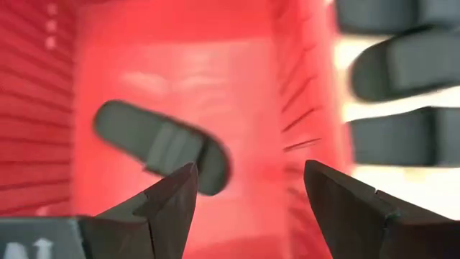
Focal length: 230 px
Question: Left of the end effector or right of it, where's the slide?
Answer: left

Question: What's the along-axis gap between the gripper tips and the slide? No need to be exact. Spell it out.
Answer: two hundred thirty-seven millimetres

